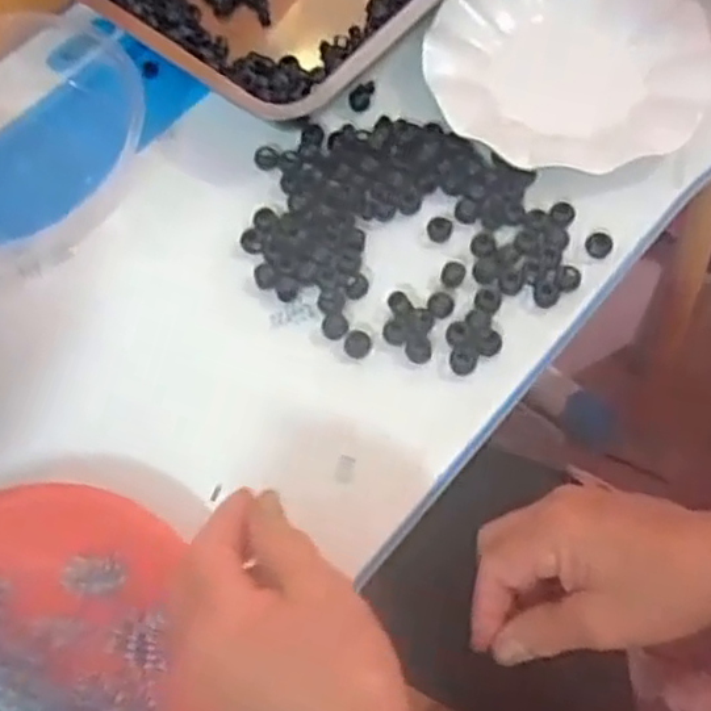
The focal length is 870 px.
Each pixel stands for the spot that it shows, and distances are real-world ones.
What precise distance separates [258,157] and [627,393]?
2.342 ft

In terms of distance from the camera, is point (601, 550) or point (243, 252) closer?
point (601, 550)

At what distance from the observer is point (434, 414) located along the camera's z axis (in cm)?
48.4

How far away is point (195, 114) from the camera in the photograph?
579mm

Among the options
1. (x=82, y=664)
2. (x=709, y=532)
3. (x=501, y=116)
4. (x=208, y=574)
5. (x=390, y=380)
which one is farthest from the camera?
(x=501, y=116)

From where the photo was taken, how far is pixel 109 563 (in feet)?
1.484

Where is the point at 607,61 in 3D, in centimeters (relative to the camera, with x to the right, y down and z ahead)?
(17.0, -19.8, 57.6)

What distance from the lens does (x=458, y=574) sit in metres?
0.510

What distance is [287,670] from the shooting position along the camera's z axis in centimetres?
32.9

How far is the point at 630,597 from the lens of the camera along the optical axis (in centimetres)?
40.0

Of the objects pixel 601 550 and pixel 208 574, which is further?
pixel 601 550

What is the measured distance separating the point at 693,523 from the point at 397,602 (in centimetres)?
18.2

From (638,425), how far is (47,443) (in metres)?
0.814

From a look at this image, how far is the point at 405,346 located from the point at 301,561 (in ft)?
0.552

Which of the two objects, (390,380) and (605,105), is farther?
(605,105)

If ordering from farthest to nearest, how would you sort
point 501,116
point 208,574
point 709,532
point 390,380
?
point 501,116 → point 390,380 → point 709,532 → point 208,574

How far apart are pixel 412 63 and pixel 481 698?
390 millimetres

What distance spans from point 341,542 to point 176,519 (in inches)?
3.51

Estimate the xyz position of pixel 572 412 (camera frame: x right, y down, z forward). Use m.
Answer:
(0.277, 0.071, 1.116)

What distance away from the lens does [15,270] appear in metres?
0.546

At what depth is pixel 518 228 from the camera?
52.2 centimetres

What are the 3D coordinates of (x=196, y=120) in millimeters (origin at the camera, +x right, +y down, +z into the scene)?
(-106, -158, 577)

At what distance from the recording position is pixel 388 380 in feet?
1.629
